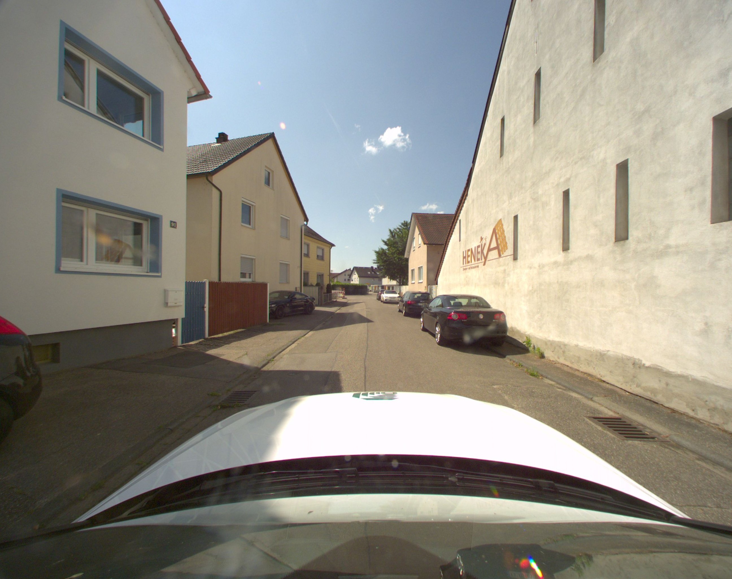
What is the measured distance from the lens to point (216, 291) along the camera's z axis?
844 cm

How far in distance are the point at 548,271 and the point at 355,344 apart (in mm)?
4922

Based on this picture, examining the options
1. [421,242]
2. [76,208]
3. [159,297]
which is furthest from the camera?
[421,242]

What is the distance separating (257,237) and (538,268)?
13.7 metres

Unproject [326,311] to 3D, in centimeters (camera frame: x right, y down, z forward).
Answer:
(-295, 156, 1796)

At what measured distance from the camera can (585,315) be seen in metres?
5.05

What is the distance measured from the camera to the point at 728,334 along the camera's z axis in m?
3.03

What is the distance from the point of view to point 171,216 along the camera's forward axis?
21.5 ft

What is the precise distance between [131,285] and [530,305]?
356 inches

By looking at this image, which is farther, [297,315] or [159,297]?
[297,315]

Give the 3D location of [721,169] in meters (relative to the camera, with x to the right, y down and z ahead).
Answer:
(4.08, -1.36, 3.20)

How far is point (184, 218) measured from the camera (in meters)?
6.87

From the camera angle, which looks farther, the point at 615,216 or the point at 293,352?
the point at 293,352

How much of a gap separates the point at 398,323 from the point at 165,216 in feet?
28.9

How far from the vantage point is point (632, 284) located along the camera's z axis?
4.15 meters

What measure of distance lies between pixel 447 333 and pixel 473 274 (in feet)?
14.5

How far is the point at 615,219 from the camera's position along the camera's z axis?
177 inches

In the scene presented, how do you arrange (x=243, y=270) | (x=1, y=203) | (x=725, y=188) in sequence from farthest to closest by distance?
(x=243, y=270) → (x=1, y=203) → (x=725, y=188)

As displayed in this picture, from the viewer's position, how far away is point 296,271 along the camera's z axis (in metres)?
19.0

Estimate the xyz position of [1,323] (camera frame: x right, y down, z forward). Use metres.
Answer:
(-3.50, 0.33, 2.59)

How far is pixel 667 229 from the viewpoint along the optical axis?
12.0 ft

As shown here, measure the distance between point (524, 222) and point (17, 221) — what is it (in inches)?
389
